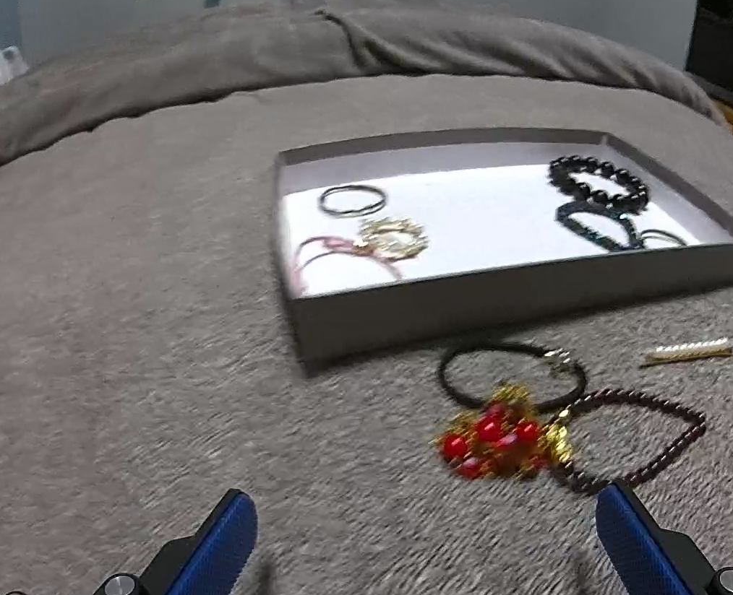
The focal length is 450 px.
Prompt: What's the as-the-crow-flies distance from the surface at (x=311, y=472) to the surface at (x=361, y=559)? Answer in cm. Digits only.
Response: 3.9

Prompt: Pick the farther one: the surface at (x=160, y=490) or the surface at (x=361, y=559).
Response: surface at (x=160, y=490)

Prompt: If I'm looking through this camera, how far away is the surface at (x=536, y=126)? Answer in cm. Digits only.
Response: 46.2

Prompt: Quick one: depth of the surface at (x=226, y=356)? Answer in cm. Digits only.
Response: 20.6

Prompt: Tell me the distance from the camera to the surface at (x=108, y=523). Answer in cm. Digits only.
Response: 13.5

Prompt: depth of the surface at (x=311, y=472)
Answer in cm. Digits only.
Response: 15.2

